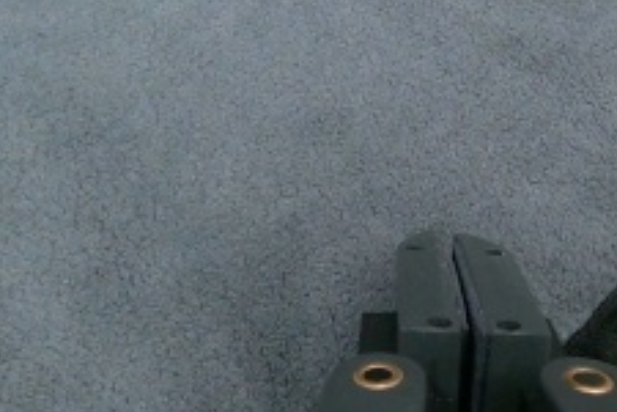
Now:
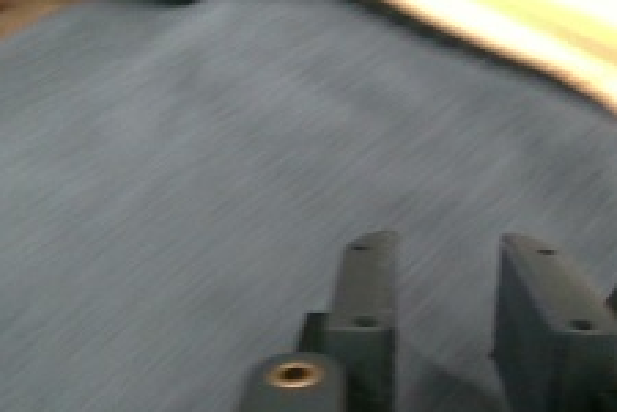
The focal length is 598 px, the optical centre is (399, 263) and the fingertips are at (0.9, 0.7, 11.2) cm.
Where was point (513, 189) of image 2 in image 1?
out of view
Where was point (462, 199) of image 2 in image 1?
[574, 44]
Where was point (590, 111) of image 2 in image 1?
out of view
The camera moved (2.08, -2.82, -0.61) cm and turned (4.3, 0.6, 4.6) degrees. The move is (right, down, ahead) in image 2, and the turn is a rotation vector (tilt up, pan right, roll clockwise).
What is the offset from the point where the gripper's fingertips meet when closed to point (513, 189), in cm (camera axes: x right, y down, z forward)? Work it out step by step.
Match in image 1: out of view, so can't triangulate
Depth ~ 15.8 cm
Right of the camera = (x - centre x) * depth / focal length = (513 - 399) * 15.8 / 598 = 3.0 cm
Down from the camera = (y - centre y) * depth / focal length = (189 - 263) * 15.8 / 598 = -2.0 cm
From the fingertips = (right, down, depth) - fingertips = (3.0, -2.0, 15.8) - (0.9, 0.7, 11.2) = (2.1, -2.7, 4.6) cm
If I closed now, would that point be between the fingertips? no
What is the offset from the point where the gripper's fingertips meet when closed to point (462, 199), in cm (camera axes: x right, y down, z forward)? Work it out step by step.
Match in image 1: (574, 44)
Lens distortion: small
Corrected for the turn = (574, 44) rotated by (-4.3, -0.6, -4.6) degrees = (547, 82)
Disparity in y = 82 - 199 = -117 px
Pixels from centre = 82 - 263 = -181 px
Depth = (focal length * move down - pixels from centre * move ahead) / disparity = (598 * (-2.82) - (-181) * (-0.61)) / (-117) = (-1686.36 - 110.41) / (-117) = -1796.77 / (-117) = 15.4 cm
Right of the camera = (x - centre x) * depth / focal length = (462 - 399) * 15.4 / 598 = 1.6 cm
Down from the camera = (y - centre y) * depth / focal length = (199 - 263) * 15.4 / 598 = -1.6 cm
From the fingertips = (right, down, depth) - fingertips = (1.6, -1.6, 15.4) - (0.9, 0.7, 11.2) = (0.7, -2.3, 4.2) cm
If I closed now, would that point be between the fingertips? no
